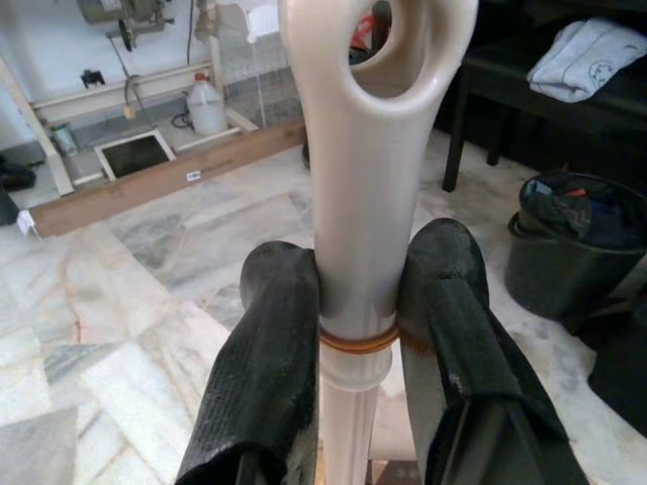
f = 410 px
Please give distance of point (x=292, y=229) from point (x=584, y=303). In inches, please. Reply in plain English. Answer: Point (x=292, y=229) and point (x=584, y=303) sit about 32.3 in from each other.
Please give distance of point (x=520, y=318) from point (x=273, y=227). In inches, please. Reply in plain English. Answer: Point (x=520, y=318) and point (x=273, y=227) sit about 30.1 in from each other.
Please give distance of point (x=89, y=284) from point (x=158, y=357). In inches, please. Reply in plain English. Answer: Point (x=89, y=284) and point (x=158, y=357) sit about 14.6 in from each other.
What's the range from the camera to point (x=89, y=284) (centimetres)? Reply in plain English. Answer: Relative to the camera, point (x=89, y=284) sits at a depth of 119.1 cm.
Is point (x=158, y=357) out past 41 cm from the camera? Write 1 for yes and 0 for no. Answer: 1
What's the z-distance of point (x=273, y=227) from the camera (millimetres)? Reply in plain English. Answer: From the lens, point (x=273, y=227) is about 1341 mm away.
